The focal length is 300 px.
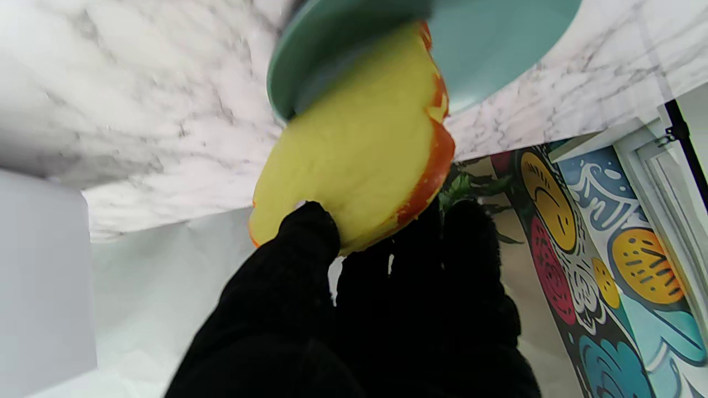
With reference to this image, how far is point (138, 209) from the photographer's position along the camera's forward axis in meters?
0.395

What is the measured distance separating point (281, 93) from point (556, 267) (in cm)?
81.4

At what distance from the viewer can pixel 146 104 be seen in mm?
191

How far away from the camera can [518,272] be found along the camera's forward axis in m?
0.738

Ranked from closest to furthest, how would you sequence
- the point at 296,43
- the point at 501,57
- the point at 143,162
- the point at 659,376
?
the point at 296,43
the point at 501,57
the point at 143,162
the point at 659,376

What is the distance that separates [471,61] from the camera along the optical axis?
0.691ft

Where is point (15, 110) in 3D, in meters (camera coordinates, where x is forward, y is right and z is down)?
(0.168, -0.189, -0.057)

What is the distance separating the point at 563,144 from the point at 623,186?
0.570 ft

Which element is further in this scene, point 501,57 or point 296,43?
point 501,57

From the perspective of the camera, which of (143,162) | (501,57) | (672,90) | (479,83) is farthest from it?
(672,90)

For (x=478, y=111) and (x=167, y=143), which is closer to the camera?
(x=167, y=143)

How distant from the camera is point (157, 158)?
26.6 cm

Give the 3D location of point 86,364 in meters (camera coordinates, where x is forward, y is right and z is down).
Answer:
(0.224, -0.197, 0.115)

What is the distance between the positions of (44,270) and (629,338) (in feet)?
3.362

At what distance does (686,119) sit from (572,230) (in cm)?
38.1

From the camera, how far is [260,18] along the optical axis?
14.7 cm

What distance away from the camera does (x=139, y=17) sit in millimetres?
131

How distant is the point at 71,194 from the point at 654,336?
3.522 ft

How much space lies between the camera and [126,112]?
0.637 feet

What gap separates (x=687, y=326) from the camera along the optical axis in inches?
26.51

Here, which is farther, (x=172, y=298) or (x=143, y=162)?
(x=172, y=298)

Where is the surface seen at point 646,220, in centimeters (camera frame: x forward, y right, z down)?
(73.3, 73.6, 2.1)

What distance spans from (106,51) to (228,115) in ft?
0.282
